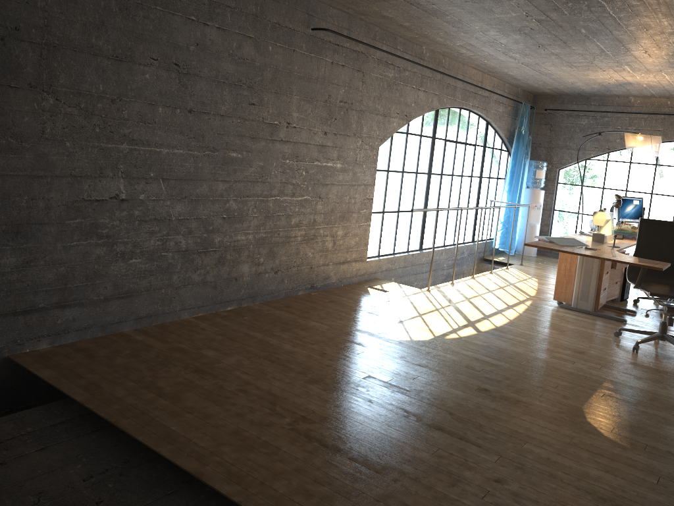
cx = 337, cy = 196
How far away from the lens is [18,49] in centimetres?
302

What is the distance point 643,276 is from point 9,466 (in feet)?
14.2

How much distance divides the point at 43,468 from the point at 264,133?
9.14ft

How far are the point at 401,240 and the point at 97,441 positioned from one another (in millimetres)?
18591

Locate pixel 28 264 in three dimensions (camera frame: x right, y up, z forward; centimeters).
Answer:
(-170, -37, 321)

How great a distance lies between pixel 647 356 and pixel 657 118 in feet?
16.3

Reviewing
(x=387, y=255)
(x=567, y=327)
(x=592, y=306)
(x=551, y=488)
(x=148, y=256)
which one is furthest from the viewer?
(x=387, y=255)

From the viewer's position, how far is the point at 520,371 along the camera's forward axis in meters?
3.77

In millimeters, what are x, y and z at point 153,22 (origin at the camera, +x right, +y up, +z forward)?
(-1145, 1089, 3630)

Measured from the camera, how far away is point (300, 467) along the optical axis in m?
2.37

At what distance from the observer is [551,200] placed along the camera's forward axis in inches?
358

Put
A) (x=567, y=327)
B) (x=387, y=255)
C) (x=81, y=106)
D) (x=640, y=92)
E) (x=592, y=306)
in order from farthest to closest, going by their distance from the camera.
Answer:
(x=640, y=92)
(x=387, y=255)
(x=592, y=306)
(x=567, y=327)
(x=81, y=106)

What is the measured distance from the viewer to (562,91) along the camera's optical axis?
339 inches

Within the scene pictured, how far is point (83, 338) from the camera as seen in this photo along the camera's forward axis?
11.6 feet

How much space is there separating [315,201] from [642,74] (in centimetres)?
414

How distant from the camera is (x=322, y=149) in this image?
5.14 metres

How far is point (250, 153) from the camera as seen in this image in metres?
4.45

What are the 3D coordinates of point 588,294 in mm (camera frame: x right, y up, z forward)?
(2411, -941, 5564)

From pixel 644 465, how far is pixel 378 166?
93.3 ft

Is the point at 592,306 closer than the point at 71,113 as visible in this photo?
No

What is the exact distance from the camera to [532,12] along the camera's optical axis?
4500 mm

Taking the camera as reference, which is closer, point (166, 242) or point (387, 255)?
point (166, 242)

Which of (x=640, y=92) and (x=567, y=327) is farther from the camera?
(x=640, y=92)
